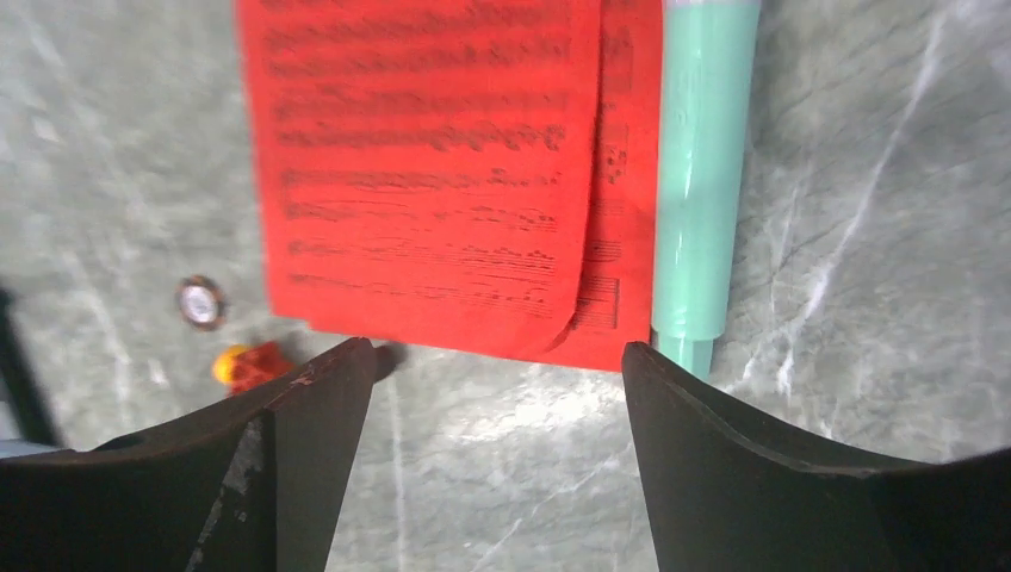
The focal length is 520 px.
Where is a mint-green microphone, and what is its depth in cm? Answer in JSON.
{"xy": [711, 26], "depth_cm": 18.9}
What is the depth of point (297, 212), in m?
0.311
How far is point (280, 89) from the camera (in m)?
0.295
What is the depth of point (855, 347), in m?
0.226
